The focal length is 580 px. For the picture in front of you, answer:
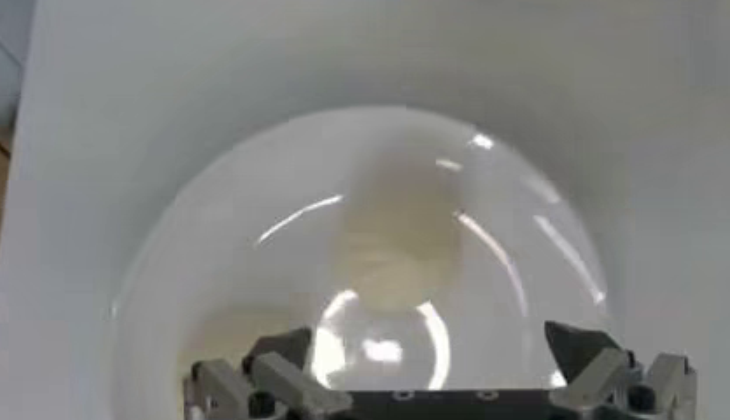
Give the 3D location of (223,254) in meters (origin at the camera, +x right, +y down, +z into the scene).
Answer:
(-0.084, 0.026, 0.353)

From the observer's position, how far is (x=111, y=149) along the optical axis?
1.145ft

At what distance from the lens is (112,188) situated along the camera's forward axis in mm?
350

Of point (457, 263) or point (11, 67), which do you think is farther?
point (11, 67)

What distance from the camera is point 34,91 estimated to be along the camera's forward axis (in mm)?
343

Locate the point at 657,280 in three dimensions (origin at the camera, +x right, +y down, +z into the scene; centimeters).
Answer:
(20.9, 5.1, 39.9)

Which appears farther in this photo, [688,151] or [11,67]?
[11,67]

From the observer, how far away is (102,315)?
35.6 centimetres

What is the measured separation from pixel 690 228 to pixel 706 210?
18 mm

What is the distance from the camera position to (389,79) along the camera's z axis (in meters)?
0.364

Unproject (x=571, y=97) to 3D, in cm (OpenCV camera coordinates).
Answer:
(13.9, -7.6, 37.8)

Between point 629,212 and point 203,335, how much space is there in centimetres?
29.2

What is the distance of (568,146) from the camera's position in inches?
15.00

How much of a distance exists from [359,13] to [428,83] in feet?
0.198

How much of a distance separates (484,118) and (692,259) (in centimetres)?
19.1

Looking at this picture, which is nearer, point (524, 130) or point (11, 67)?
point (524, 130)

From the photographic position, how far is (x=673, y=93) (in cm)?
39.1

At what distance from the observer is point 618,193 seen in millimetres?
389

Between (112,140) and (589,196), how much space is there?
303 millimetres

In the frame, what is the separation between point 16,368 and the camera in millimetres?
353

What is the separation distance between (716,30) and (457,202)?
8.84 inches
